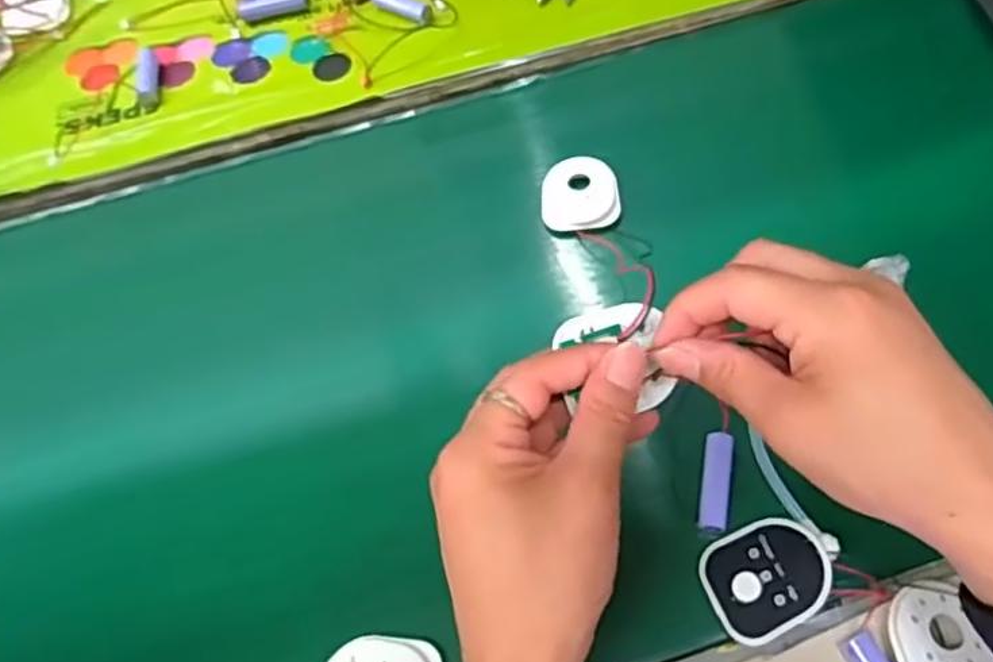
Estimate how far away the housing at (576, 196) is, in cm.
50.8
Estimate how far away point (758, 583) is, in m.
0.368
